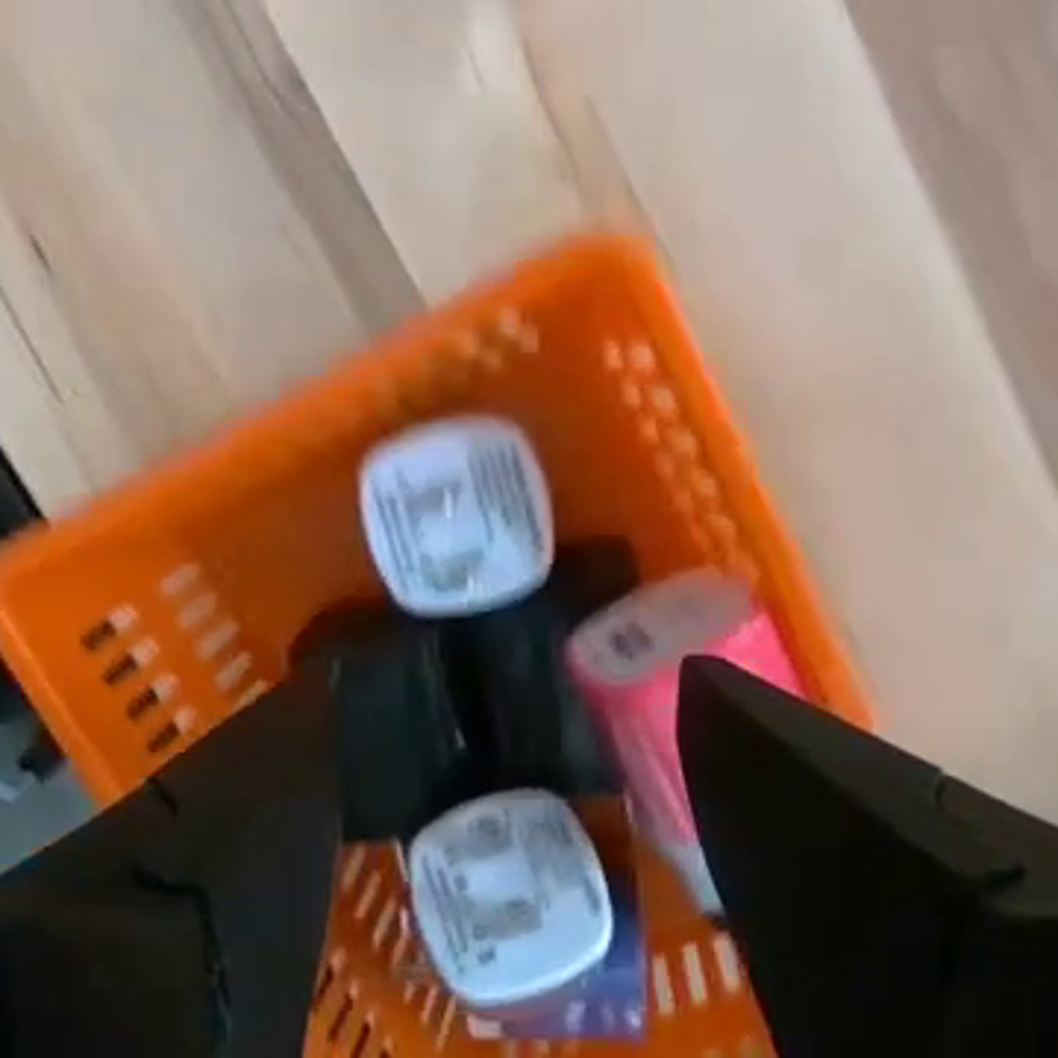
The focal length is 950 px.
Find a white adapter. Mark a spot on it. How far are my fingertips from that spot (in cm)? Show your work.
Where the fingertips would meet: pixel (537, 695), depth ~ 10.9 cm
White adapter: pixel (456, 512), depth ~ 15.5 cm
Ahead = object depth - fingertip depth = 15.5 - 10.9 = 4.6 cm
Right of the fingertips ~ -0.9 cm
Down from the fingertips ~ -2.2 cm
Distance = sqrt(ahead**2 + right**2 + down**2) = sqrt(4.6**2 + (-0.9)**2 + (-2.2)**2) = 5.2 cm
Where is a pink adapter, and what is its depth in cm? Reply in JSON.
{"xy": [656, 653], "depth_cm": 14.5}
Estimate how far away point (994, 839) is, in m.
0.07
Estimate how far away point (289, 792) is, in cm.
7.7
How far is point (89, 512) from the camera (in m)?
0.14
